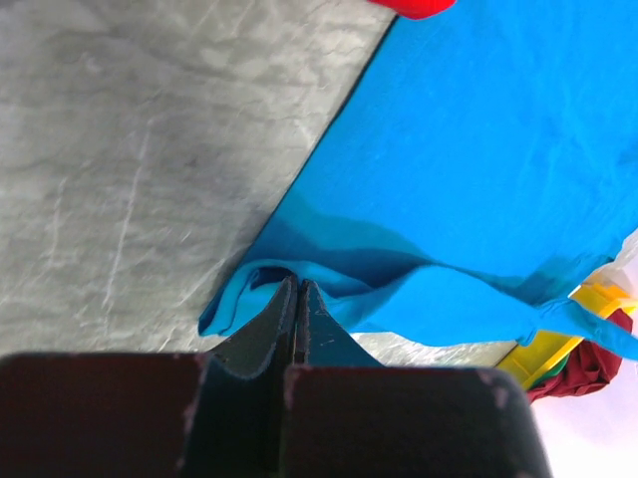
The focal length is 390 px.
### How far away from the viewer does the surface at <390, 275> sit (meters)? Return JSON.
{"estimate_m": 0.28}

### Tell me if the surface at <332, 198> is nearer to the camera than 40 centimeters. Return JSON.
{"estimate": true}

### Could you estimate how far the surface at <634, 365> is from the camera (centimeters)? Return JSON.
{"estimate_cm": 76}

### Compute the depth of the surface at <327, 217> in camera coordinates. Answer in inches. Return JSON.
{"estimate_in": 8}

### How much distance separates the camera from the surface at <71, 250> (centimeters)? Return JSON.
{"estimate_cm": 15}

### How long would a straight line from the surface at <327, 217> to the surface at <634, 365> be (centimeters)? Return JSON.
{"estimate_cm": 87}

